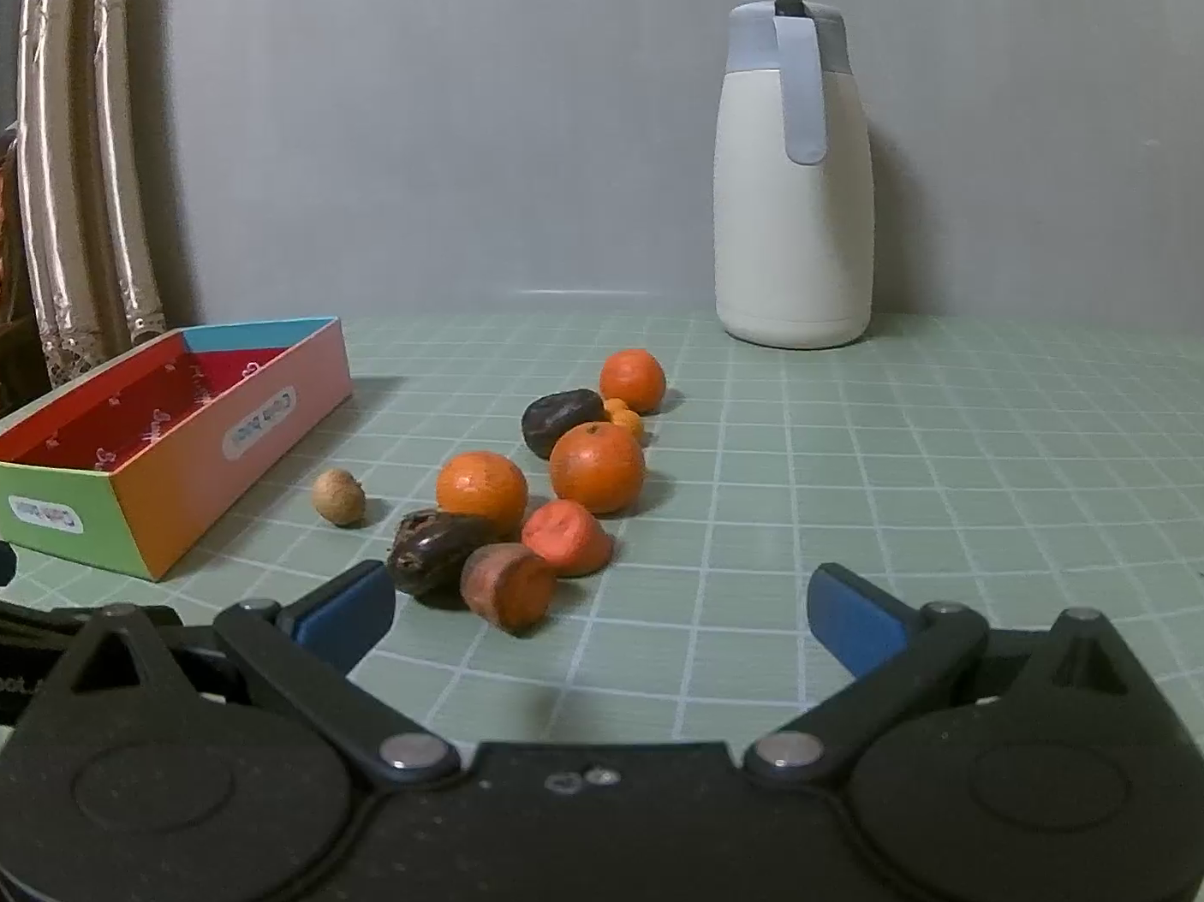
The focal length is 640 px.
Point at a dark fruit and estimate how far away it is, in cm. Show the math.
Pixel: (550, 417)
Opposite edges: (524, 440), (596, 392)
Size in the image = sqrt((596 - 524)**2 + (440 - 392)**2) = 87 px
Actual size ~ 4.6 cm
Depth = focal length * actual size / size in the image = 640 * 4.6 / 87 = 33.8 cm
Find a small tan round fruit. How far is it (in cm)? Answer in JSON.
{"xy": [336, 494], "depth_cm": 28.1}
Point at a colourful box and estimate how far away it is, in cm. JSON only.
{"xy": [122, 471], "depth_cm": 22.6}
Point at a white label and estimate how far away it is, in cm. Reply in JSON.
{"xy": [255, 424], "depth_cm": 33.5}
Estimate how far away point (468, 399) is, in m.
0.431
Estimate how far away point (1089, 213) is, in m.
0.470
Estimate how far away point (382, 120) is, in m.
0.622
